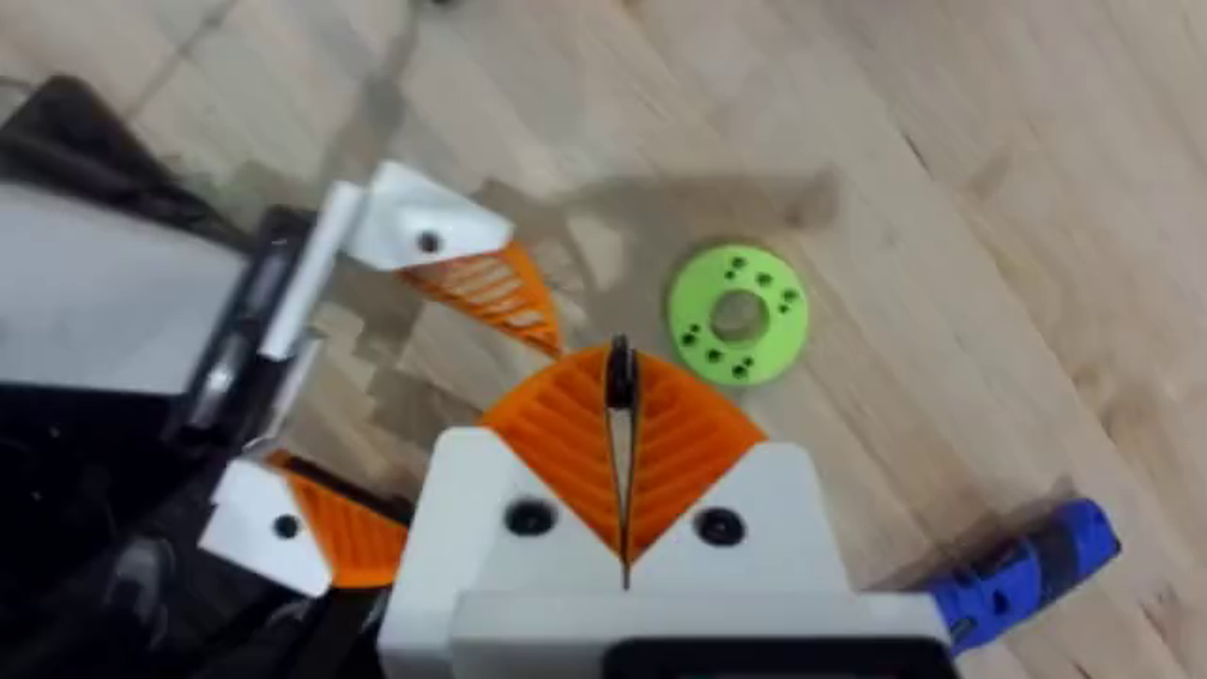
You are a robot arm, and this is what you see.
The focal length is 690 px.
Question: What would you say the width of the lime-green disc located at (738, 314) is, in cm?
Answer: about 8.9cm

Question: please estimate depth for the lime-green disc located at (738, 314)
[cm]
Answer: about 45.2cm

